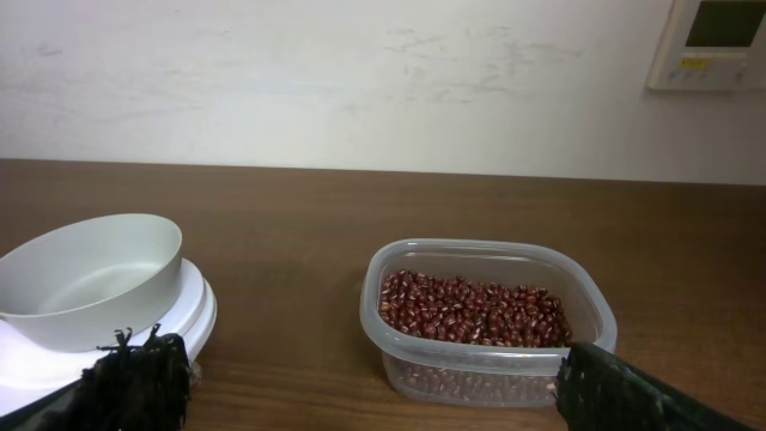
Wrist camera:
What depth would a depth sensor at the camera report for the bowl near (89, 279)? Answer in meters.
Maybe 0.317 meters.
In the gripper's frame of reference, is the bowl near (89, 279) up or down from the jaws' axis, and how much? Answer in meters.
It's 0.109 meters down.
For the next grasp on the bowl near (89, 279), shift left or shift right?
The bowl near (89, 279)? left.
